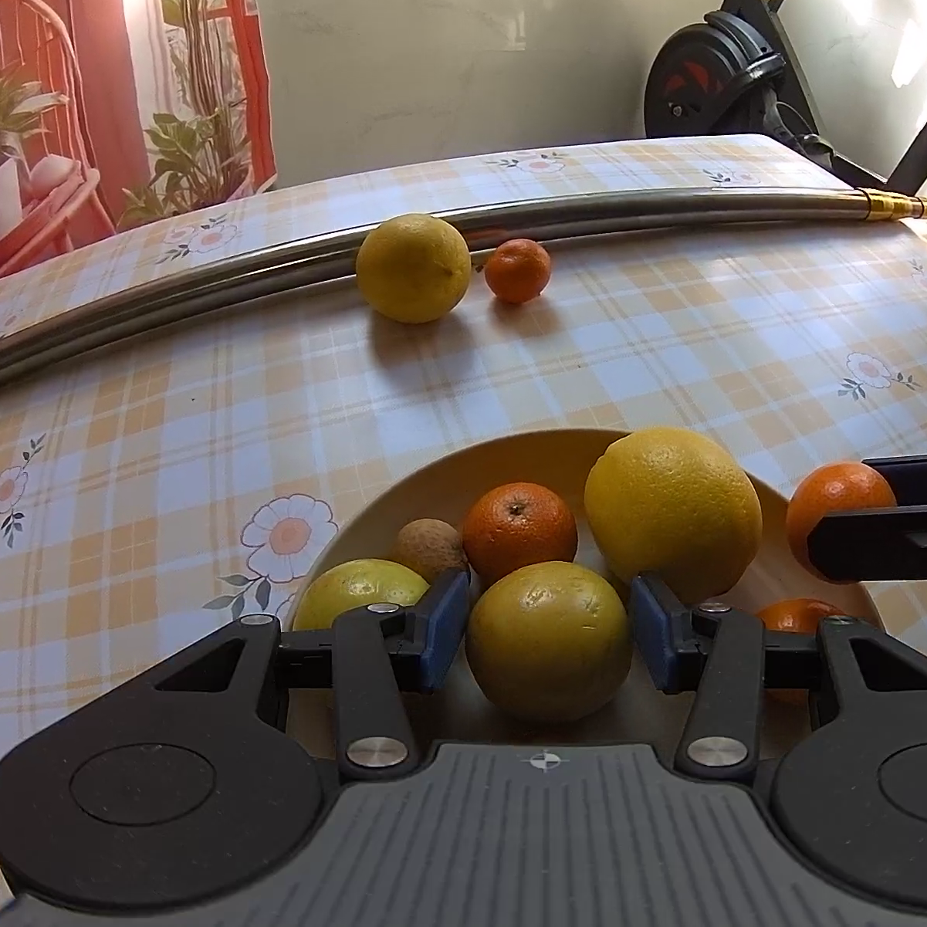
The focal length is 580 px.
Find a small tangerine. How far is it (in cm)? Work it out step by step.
Pixel: (517, 271)
Opposite edges: (494, 295), (542, 247)
Apparent size = √((542 − 494)² + (295 − 247)²) = 68 px
Actual size ≈ 3.6 cm
Depth = focal length × actual size ÷ apparent size = 580 × 3.6 ÷ 68 = 30.7 cm
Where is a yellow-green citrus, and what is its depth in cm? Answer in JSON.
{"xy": [546, 650], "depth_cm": 14.1}
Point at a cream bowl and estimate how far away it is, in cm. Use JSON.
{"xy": [438, 470], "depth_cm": 20.0}
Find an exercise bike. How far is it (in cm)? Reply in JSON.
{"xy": [751, 79], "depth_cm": 94.3}
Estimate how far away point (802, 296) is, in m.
0.343
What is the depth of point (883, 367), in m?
0.305
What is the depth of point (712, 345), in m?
0.300
